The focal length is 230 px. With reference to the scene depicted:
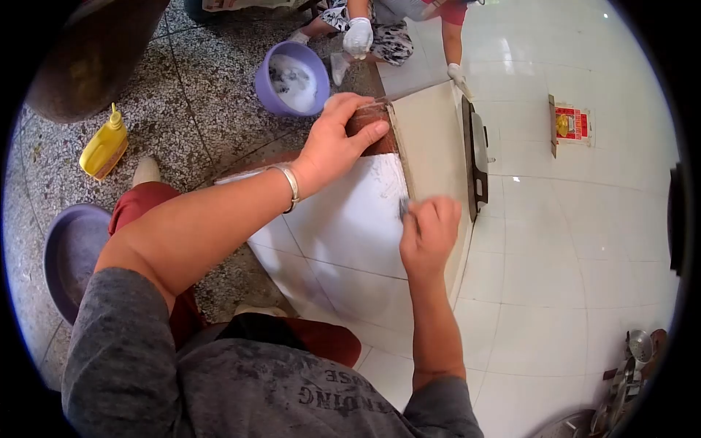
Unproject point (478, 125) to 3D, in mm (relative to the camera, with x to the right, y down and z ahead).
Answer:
(645, -455, 878)

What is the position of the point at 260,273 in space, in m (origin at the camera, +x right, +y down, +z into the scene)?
(-0.339, 0.216, 0.845)

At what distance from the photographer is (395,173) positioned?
29.4cm

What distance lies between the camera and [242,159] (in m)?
0.76

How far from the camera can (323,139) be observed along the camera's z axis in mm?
242

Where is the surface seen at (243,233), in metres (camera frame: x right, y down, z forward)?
(-0.099, 0.013, 0.204)

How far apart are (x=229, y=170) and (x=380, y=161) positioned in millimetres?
627

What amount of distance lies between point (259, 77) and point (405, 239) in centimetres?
79.8

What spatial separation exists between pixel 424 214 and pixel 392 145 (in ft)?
0.31

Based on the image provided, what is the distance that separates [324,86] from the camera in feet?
2.91

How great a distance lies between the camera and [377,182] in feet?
1.05

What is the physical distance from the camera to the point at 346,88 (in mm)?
1227

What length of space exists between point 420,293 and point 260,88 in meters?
0.86

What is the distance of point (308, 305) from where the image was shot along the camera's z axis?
0.83 meters

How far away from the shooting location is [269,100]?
746mm

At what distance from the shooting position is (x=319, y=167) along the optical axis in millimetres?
242

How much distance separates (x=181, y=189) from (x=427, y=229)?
685 mm

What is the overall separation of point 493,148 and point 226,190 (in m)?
1.75
